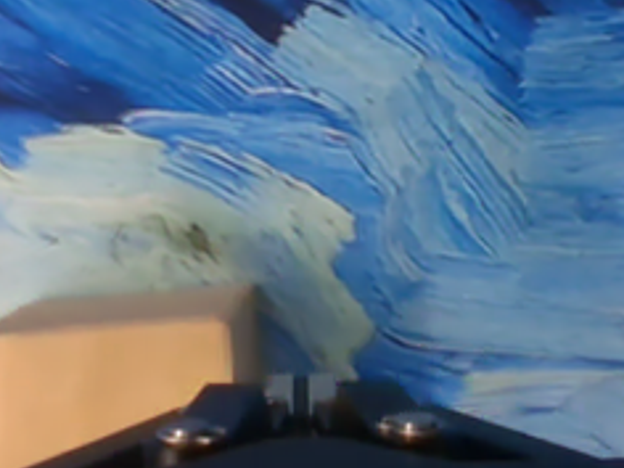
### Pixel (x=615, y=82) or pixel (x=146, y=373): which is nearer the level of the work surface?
Pixel (x=615, y=82)

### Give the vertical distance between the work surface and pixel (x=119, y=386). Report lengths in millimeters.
57 millimetres

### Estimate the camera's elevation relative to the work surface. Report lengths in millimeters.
309 millimetres

